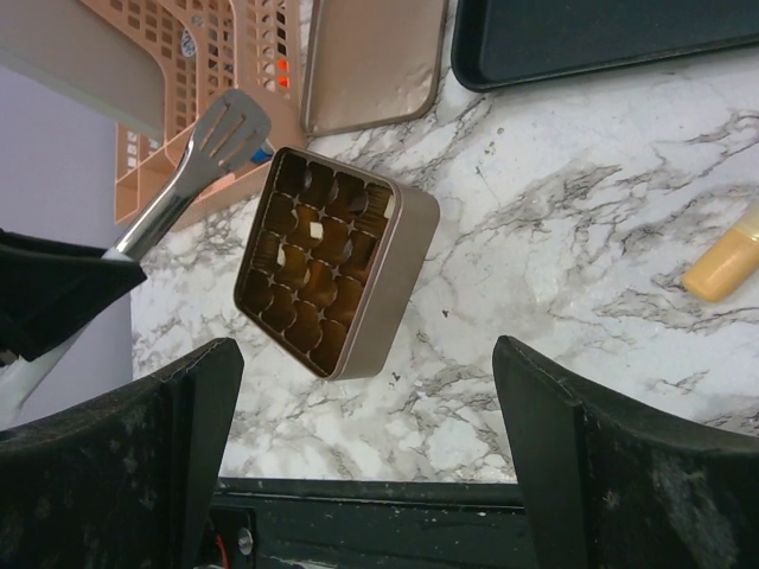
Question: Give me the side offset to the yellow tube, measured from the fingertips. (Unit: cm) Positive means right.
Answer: 20.1

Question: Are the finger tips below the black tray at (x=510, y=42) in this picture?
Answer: yes

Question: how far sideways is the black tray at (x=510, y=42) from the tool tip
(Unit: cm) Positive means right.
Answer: 11.1

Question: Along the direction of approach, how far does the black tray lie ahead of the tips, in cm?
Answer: 31.3

